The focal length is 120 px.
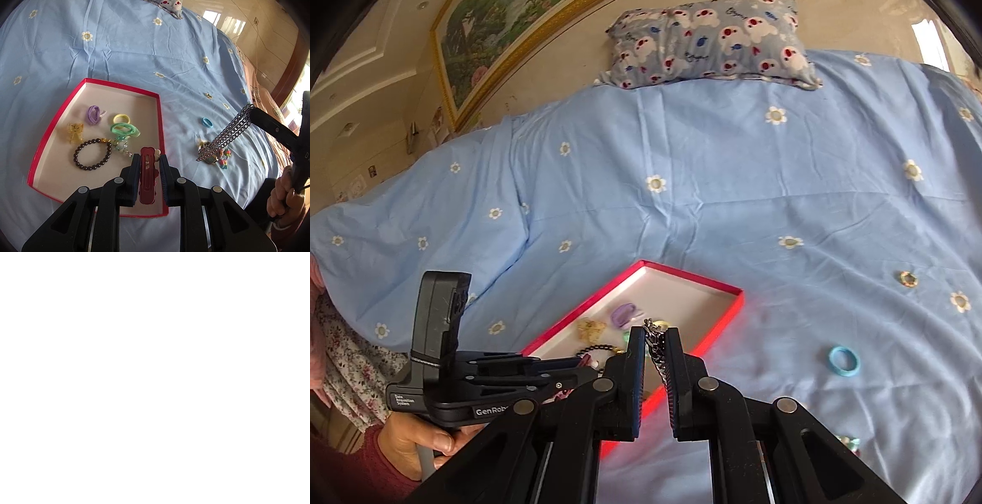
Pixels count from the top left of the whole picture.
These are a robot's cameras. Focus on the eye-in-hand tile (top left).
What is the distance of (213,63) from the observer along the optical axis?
560 mm

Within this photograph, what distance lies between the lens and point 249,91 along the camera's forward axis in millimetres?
598

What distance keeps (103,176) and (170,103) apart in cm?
26.5

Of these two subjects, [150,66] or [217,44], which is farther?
[217,44]

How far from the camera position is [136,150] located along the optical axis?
0.217 m

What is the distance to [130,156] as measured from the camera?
0.675 feet

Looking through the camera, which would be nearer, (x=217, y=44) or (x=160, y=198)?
(x=160, y=198)

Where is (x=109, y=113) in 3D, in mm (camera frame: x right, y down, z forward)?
(-90, -33, 255)

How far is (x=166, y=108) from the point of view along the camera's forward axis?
32.6cm

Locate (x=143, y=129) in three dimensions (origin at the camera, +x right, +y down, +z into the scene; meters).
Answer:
(-0.013, 0.004, 0.255)

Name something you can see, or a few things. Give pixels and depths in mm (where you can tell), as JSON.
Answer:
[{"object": "blue ring-shaped hair tie", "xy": [206, 122]}, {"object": "silver chain", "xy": [230, 131]}, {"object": "red box", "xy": [58, 116], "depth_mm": 179}, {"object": "small gold ring", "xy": [208, 95]}, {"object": "dark bead bracelet", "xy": [91, 153]}, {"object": "dark red hair clip", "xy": [147, 174], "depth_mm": 107}]

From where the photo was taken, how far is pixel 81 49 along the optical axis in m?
0.311

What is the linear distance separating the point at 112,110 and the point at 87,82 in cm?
12.2

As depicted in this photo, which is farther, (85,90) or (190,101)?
(190,101)

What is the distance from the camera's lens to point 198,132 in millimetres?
301

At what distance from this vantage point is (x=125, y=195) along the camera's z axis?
0.069m

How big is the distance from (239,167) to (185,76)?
0.423 m

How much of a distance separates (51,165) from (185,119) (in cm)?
32.8
